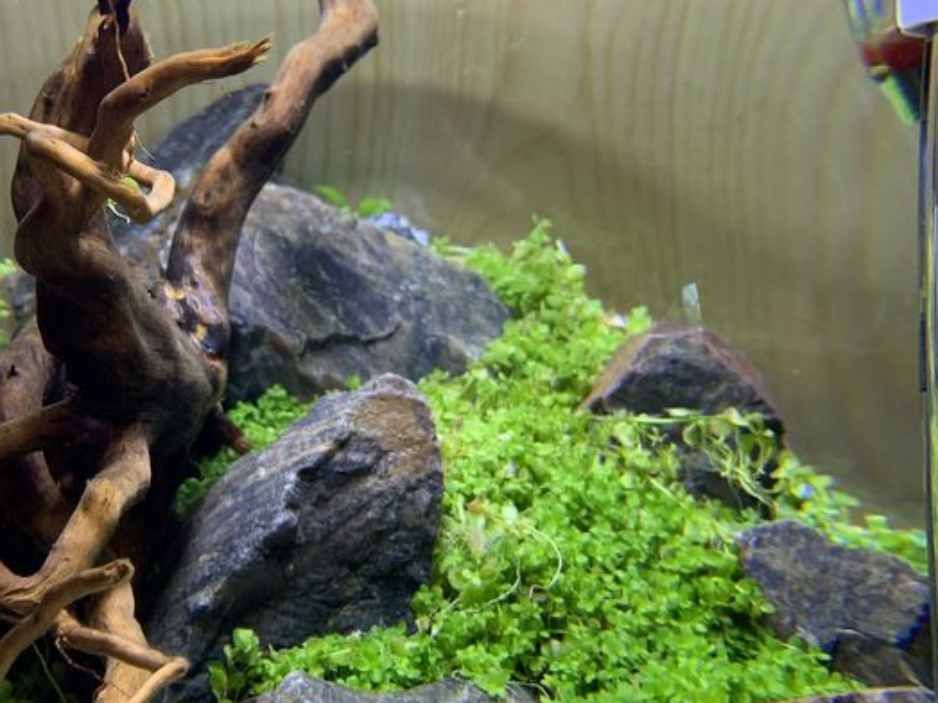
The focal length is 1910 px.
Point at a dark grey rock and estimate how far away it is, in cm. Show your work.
Pixel: (321, 282)
Edge pixels: (153, 153), (469, 361)
Span in the image = sqrt((469 - 153)^2 + (361 - 153)^2) = 378 px
Actual span: about 8.4 cm
Depth = focal length * actual span / span in the image = 1910 * 8.4 / 378 = 42.4 cm
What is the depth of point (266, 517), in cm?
37.9
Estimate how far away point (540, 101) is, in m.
0.420
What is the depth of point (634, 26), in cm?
40.3
